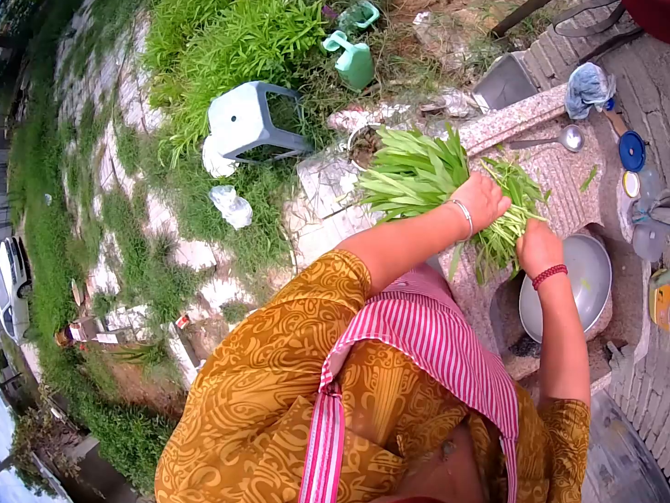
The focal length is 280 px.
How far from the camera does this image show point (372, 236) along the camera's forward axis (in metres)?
0.318

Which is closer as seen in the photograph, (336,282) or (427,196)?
(336,282)

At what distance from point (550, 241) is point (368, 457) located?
426 mm

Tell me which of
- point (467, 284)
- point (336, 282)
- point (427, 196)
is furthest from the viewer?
point (467, 284)

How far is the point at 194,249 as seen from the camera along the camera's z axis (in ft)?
5.493

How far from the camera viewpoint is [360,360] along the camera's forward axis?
213 millimetres

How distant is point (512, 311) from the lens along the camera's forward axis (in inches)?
25.54

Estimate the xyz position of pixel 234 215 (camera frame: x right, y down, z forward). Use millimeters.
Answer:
(-529, -190, 1413)

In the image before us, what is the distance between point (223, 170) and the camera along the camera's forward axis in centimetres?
135.3

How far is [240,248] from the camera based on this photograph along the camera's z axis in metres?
1.539

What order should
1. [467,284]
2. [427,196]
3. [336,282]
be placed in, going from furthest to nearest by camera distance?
[467,284]
[427,196]
[336,282]

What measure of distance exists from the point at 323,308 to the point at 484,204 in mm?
312

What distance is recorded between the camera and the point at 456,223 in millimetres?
373

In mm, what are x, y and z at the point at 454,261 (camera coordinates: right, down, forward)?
(219, 19, 486)

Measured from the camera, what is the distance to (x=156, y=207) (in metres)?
1.724

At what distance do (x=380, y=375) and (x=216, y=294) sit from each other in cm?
172.4

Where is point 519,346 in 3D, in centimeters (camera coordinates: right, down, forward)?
(51.9, 27.3, 64.0)

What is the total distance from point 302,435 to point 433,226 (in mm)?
296

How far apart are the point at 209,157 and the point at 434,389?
1.526 m

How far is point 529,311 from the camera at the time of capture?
0.565m

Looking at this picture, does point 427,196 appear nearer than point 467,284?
Yes

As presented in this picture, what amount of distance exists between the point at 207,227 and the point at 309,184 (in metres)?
0.699
